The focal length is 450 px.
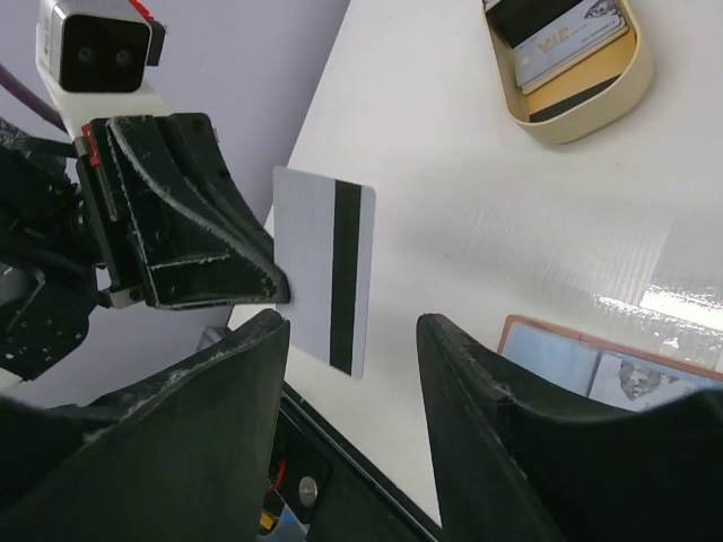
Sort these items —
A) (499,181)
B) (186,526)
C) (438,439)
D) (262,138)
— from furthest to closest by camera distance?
(262,138) → (499,181) → (438,439) → (186,526)

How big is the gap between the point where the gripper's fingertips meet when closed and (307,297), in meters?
0.041

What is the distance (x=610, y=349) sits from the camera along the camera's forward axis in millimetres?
295

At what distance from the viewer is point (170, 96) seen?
628 mm

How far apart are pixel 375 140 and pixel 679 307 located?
0.358m

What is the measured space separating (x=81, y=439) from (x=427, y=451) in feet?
1.208

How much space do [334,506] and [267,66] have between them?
63.2 centimetres

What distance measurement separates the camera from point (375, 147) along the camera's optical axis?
52.4 centimetres

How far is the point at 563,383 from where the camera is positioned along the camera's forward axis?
12.03 inches

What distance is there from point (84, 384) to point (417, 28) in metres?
0.697

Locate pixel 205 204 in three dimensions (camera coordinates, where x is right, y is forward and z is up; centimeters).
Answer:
(-7.2, 20.2, 3.0)

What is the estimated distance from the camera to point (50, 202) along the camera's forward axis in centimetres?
24.2

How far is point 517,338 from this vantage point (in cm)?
34.2

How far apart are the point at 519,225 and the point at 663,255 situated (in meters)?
0.107

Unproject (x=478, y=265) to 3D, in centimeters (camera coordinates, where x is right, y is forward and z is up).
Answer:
(10.1, 38.4, 0.3)

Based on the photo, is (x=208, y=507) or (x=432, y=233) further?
(x=432, y=233)

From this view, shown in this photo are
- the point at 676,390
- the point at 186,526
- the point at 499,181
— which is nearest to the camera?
the point at 186,526

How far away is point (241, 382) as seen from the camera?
8.8 centimetres

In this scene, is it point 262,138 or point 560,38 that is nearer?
point 560,38

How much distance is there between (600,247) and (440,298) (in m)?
0.140

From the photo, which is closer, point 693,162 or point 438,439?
point 438,439

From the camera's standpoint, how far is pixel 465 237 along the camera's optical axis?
0.401 meters

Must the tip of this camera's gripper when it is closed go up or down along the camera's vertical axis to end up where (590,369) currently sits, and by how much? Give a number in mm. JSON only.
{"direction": "down", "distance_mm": 49}

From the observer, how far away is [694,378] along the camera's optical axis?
0.258 metres

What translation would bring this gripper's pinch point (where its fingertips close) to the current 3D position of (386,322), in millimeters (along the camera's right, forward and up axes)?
(28, 292, -34)

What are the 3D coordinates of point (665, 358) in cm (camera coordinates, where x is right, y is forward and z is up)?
(18.9, 27.3, -5.5)

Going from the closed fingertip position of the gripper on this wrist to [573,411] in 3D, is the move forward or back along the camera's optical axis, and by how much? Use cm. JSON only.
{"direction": "back", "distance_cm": 8.2}
